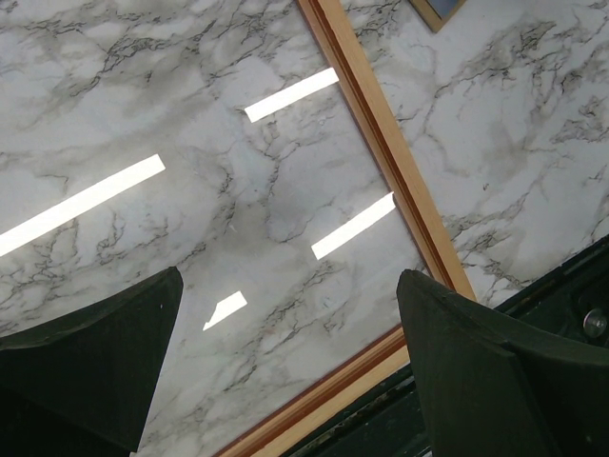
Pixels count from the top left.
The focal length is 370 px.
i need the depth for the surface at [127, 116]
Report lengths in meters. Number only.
0.240
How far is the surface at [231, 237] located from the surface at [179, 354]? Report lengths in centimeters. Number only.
9.2
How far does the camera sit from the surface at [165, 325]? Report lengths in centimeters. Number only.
13.3
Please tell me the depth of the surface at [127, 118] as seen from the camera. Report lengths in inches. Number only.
9.5
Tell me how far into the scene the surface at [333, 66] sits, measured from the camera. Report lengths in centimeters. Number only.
27.2
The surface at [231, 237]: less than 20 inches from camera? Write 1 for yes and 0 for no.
1
